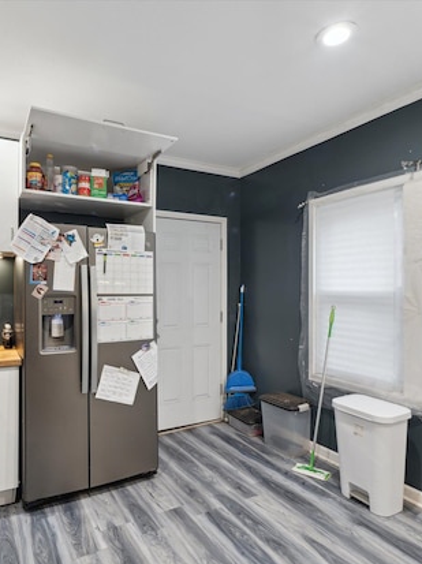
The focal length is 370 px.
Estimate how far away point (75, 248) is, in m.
2.299
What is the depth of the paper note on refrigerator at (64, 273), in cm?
227.7
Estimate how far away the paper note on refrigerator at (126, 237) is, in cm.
245.7
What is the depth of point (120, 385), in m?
2.414
